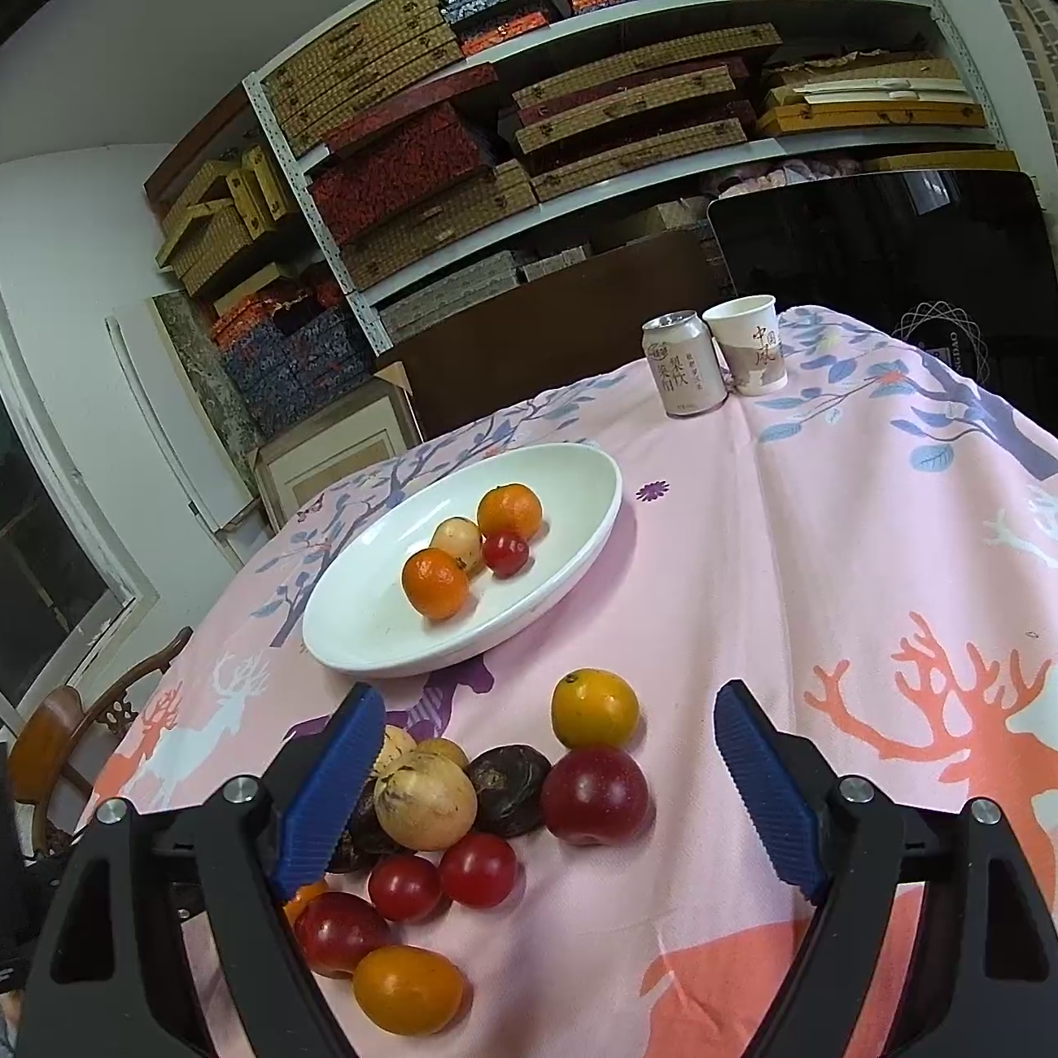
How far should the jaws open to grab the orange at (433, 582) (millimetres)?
about 38 mm
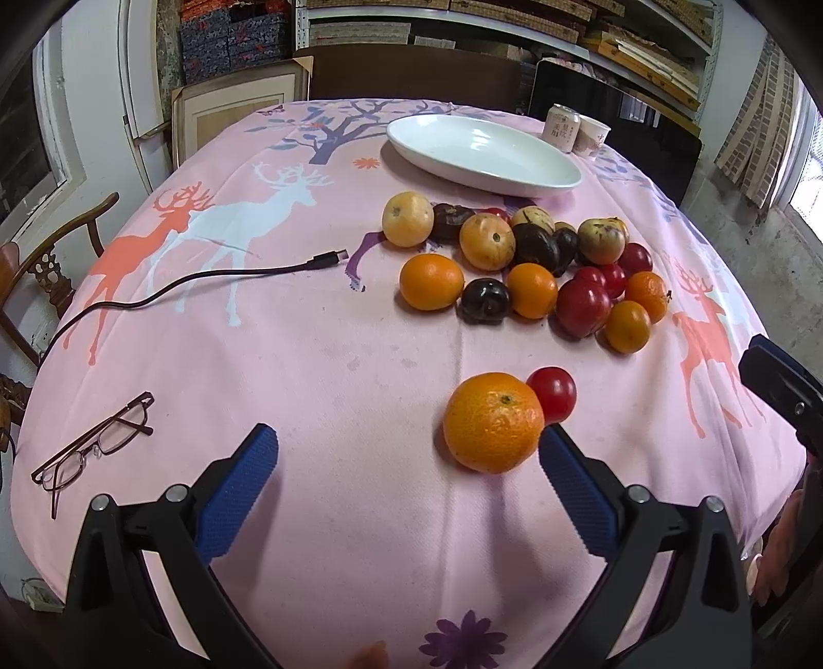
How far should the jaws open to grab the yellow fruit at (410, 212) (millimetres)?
about 39 mm
